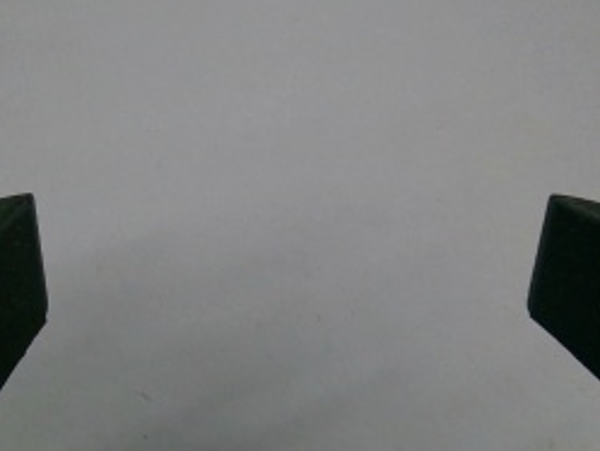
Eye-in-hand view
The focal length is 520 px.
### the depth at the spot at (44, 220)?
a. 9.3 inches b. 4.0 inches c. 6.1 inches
c

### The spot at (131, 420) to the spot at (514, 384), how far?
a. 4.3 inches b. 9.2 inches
a

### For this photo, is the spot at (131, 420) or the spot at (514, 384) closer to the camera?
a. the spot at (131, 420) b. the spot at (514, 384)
a

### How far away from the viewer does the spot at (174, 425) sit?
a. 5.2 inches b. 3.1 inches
a

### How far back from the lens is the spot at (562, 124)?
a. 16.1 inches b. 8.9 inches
b

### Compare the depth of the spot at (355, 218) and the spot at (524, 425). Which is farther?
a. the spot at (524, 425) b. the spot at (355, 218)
b

